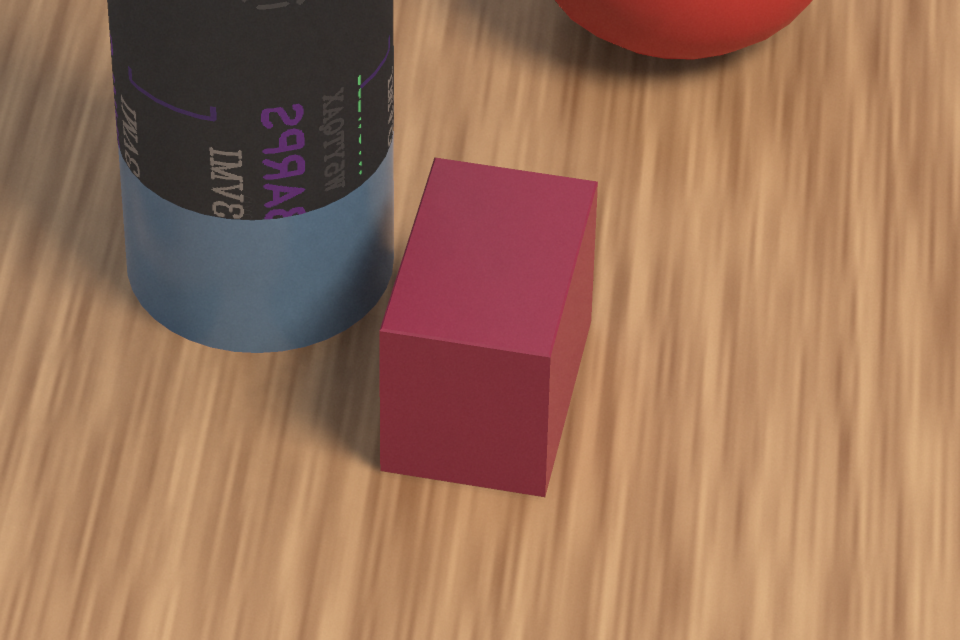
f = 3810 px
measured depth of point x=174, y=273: 82.4 cm
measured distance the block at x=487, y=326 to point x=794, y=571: 8.2 cm
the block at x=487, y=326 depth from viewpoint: 77.9 cm
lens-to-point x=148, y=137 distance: 80.0 cm
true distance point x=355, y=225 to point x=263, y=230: 2.3 cm
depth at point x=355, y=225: 82.0 cm
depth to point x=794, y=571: 79.0 cm
